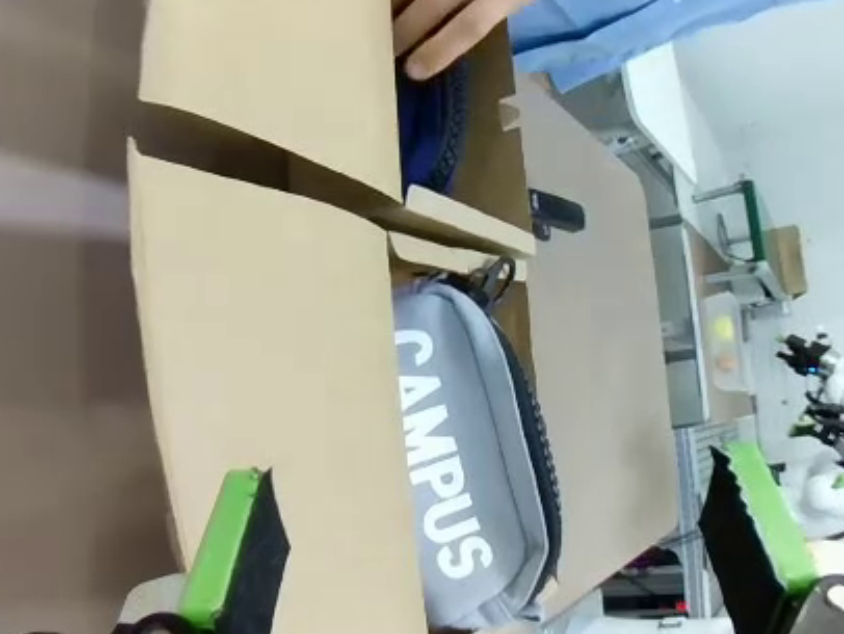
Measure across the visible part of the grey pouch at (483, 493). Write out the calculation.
Real span ~ 18.8 cm
Endpoints: (457, 286), (501, 625)
Span in the image = sqrt((501 - 457)**2 + (625 - 286)**2) = 342 px
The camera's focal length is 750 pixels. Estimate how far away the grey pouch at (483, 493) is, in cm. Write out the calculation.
Depth = focal length * real span / span in the image = 750 * 18.8 / 342 = 41.2 cm
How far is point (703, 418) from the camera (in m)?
2.077
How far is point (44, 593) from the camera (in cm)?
26.8
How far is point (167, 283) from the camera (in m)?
0.214
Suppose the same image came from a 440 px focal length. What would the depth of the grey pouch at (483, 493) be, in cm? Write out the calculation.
Depth = focal length * real span / span in the image = 440 * 18.8 / 342 = 24.2 cm
